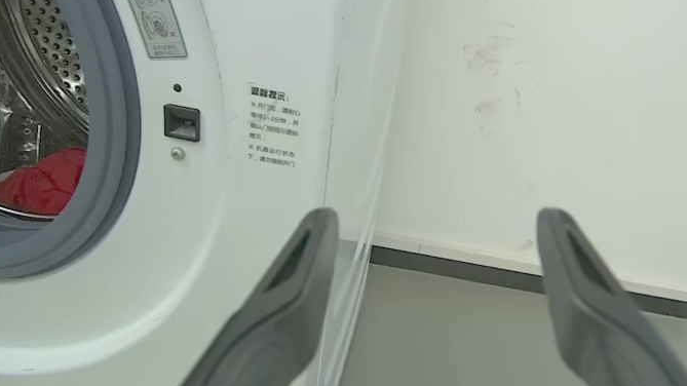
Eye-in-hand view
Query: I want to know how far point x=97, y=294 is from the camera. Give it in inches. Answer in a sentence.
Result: Measured from the camera, point x=97, y=294 is 17.3 in away.
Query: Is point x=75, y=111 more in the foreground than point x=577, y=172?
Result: Yes.
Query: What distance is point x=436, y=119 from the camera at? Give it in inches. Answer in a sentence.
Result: From where the picture was taken, point x=436, y=119 is about 36.9 in away.
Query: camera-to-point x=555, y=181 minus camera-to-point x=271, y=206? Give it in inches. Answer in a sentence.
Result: Point x=555, y=181 is more remote from the camera than point x=271, y=206 by 23.1 in.
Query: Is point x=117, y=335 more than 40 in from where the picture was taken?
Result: No.
